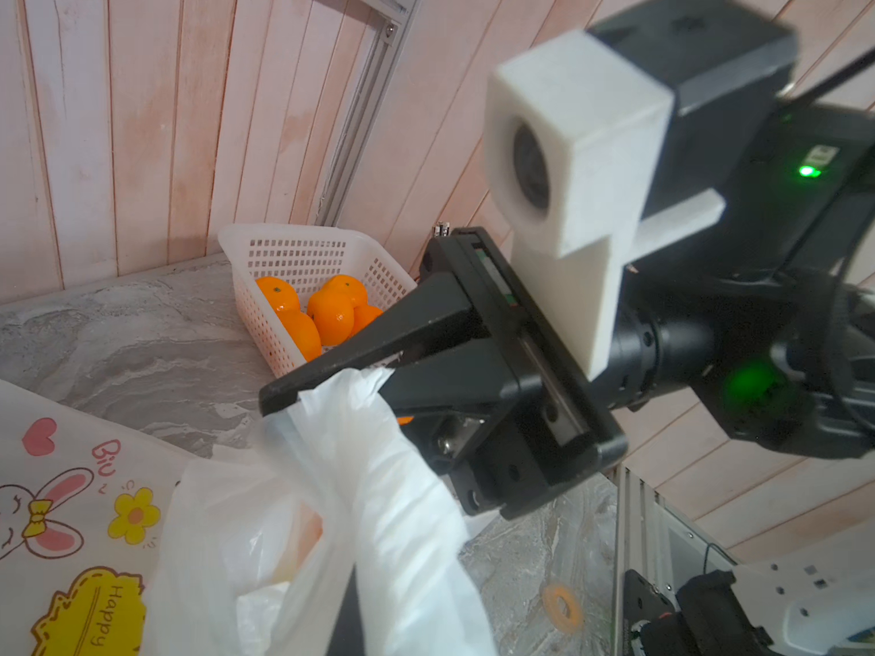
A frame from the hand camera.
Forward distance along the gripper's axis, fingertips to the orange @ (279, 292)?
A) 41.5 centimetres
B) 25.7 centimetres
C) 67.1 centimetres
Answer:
A
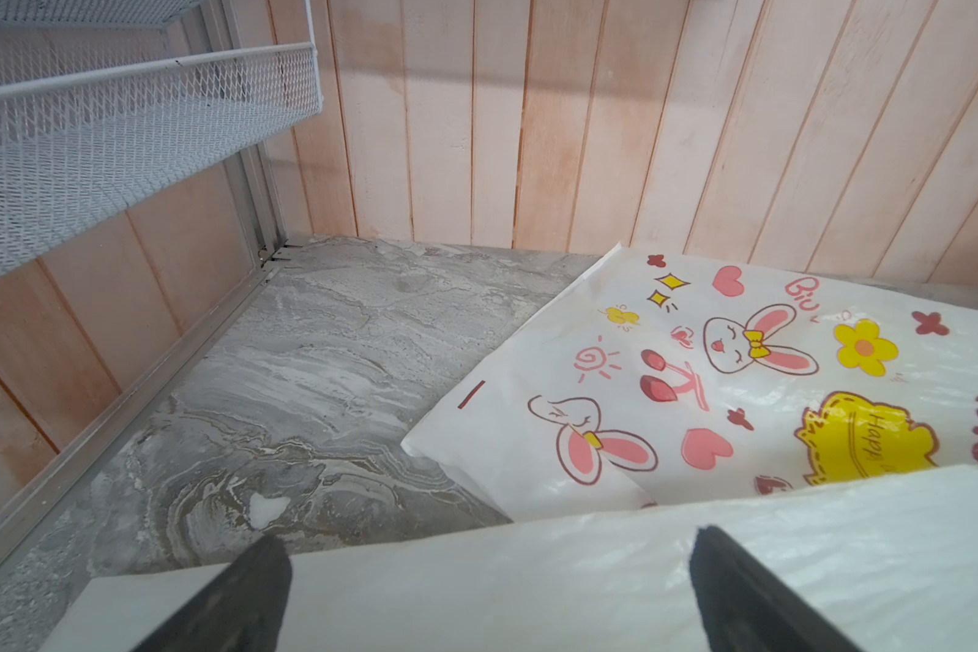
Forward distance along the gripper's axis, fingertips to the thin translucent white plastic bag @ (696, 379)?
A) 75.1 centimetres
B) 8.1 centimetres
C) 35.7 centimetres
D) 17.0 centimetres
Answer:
D
